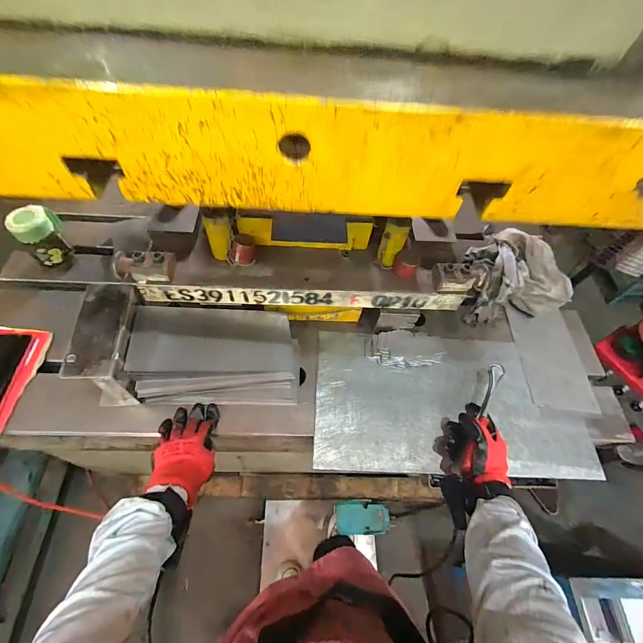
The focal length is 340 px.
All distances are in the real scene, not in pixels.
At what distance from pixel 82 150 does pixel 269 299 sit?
1.276 ft

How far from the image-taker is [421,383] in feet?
2.139

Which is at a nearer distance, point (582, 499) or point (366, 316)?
point (366, 316)

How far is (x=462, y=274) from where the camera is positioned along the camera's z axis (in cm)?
59.4

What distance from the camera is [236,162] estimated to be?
10.03 inches

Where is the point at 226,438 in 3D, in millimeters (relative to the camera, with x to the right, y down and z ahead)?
(-165, 204, 601)

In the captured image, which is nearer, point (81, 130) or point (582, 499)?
point (81, 130)

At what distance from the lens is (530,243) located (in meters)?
0.774

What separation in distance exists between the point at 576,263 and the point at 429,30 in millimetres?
1709

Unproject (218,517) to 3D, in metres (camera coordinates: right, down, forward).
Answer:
(-0.377, 0.714, 1.255)

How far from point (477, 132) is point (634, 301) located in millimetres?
2653

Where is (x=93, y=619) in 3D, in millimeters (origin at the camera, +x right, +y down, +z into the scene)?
(-208, 272, 315)

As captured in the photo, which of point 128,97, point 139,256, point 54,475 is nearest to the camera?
point 128,97

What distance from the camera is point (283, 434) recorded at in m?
0.630

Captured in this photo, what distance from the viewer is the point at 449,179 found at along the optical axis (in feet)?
0.874

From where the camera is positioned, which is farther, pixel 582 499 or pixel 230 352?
pixel 582 499

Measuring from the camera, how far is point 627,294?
2.148 meters

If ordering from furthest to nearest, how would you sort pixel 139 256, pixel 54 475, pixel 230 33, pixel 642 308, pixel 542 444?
pixel 642 308
pixel 54 475
pixel 542 444
pixel 139 256
pixel 230 33

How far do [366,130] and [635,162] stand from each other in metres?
0.203

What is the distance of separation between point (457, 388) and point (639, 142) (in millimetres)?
485

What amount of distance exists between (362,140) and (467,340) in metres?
0.589

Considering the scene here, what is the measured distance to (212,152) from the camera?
24.7 cm

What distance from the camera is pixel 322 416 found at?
0.611 meters
